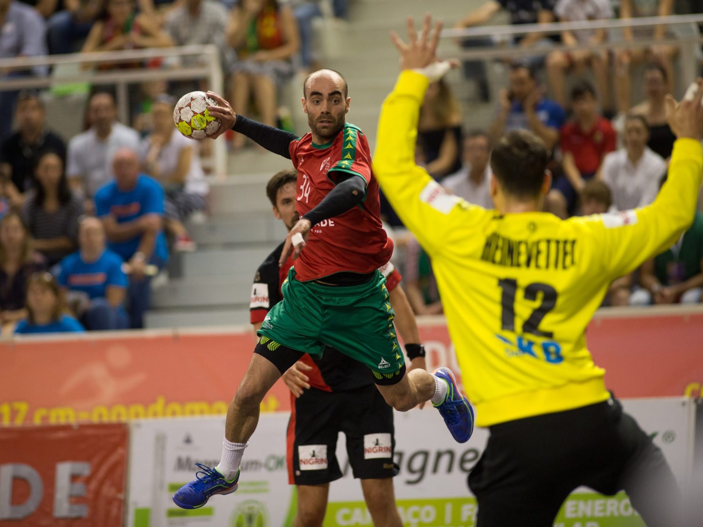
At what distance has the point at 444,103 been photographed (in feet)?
65.6

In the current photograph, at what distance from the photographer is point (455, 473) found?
13147 mm

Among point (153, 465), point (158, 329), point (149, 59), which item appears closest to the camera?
point (153, 465)

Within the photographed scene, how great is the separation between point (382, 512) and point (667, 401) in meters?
3.21

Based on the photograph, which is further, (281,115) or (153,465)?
(281,115)

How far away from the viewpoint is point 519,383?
7229 millimetres

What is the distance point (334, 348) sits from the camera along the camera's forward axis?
10.1 m

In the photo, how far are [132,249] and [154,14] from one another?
20.0 feet

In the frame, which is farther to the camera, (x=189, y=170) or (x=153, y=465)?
(x=189, y=170)

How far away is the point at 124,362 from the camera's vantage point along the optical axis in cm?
1666

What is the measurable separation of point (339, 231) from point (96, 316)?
31.7 feet

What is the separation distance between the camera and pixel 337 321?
31.0 feet

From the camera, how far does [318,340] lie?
959cm

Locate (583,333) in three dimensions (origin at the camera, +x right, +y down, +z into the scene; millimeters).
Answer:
(945, 284, 7389)

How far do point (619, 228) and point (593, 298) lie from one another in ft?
1.02

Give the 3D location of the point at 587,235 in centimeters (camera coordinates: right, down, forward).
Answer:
(95, -11, 728)

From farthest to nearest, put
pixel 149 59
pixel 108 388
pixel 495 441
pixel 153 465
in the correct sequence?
pixel 149 59
pixel 108 388
pixel 153 465
pixel 495 441

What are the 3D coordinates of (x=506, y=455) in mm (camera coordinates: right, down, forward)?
(611, 756, 7140)

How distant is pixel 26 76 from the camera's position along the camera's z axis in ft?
77.2

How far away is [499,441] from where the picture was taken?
725 centimetres

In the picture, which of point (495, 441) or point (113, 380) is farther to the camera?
point (113, 380)

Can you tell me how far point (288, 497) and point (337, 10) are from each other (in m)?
14.3

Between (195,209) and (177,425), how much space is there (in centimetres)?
864
